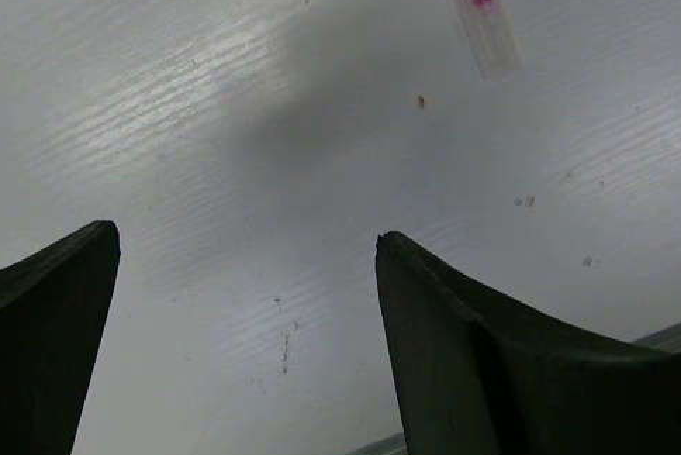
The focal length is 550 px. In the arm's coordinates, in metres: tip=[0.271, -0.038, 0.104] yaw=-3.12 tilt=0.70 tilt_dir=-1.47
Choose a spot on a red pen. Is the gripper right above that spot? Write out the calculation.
Red pen: pixel (488, 34)
Spot straight below the gripper: (267, 174)
Offset right in the image ~ 0.089 m
Offset up in the image ~ 0.060 m
Image right, in the arm's axes = (cos(yaw), sin(yaw)) = (cos(-3.12), sin(-3.12)) = (-1.000, -0.022)
Image up, in the arm's axes = (-sin(yaw), cos(yaw)) = (0.022, -1.000)
Move = offset right * image right + offset up * image up = 0.089 * (-1.000, -0.022) + 0.060 * (0.022, -1.000) = (-0.088, -0.062) m
Target = tip + move = (0.271, -0.038) + (-0.088, -0.062) = (0.183, -0.100) m
Length of the move = sqrt((-0.088)**2 + (-0.062)**2) = 0.108 m
Lined up (within 0.02 m)? 0.108 >= 0.02, so no
